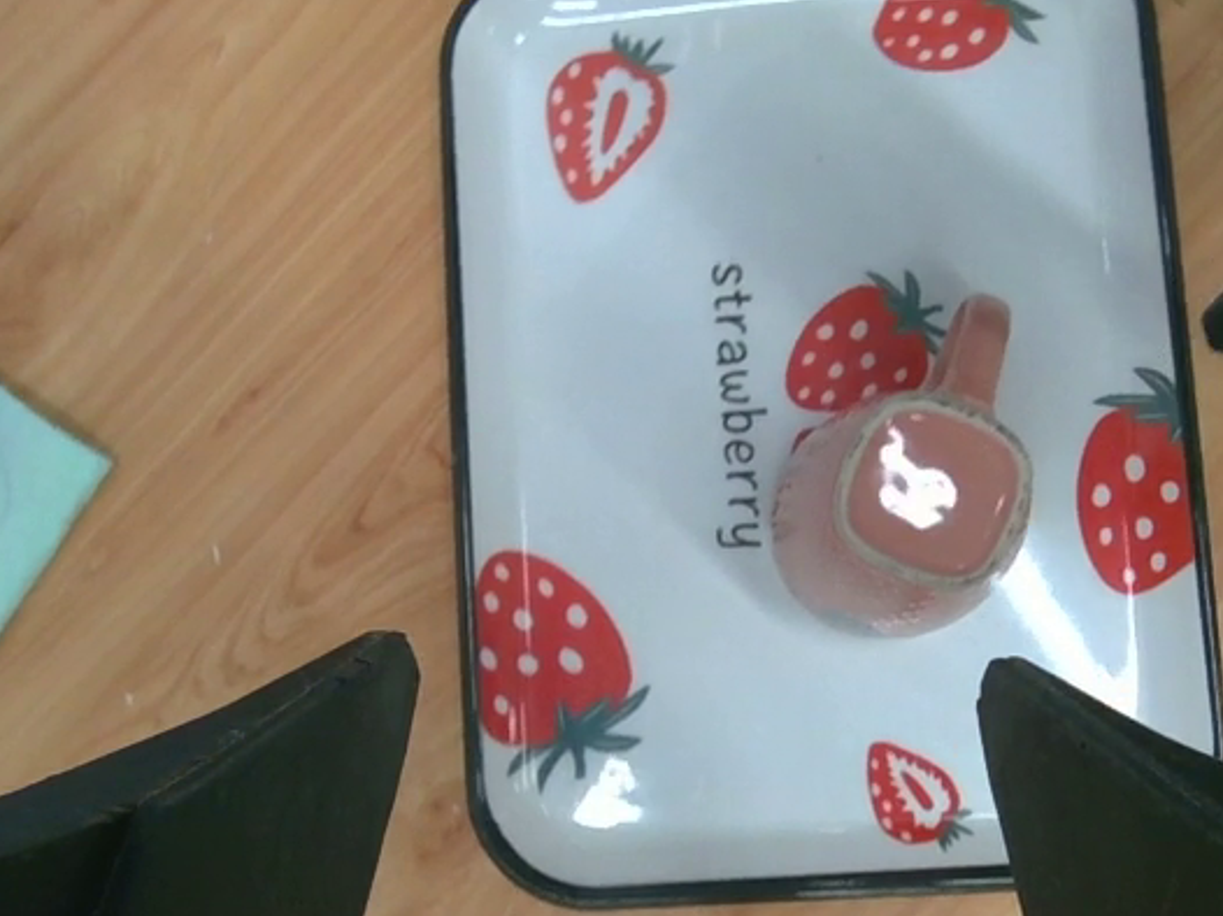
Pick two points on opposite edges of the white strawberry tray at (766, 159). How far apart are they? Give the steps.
Real size: about 26.6 cm
Edges: (456, 441), (1192, 409)
Size in pixels = sqrt((1192 - 456)^2 + (441 - 409)^2) = 737 px
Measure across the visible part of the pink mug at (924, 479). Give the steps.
Real size: about 5.8 cm
Edges: (861, 404), (1003, 571)
Size in pixels = sqrt((1003 - 861)^2 + (571 - 404)^2) = 219 px
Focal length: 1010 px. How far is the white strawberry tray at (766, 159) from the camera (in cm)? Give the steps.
Depth = focal length * real size / size in pixels = 1010 * 26.6 / 737 = 36.5 cm
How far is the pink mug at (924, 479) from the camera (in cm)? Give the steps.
Depth = focal length * real size / size in pixels = 1010 * 5.8 / 219 = 26.7 cm
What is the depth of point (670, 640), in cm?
37.1
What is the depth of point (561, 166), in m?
0.386
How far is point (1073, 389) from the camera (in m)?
0.371
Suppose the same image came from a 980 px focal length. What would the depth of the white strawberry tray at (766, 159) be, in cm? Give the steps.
Depth = focal length * real size / size in pixels = 980 * 26.6 / 737 = 35.4 cm
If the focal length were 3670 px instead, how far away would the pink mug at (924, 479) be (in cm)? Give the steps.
Depth = focal length * real size / size in pixels = 3670 * 5.8 / 219 = 97.2 cm
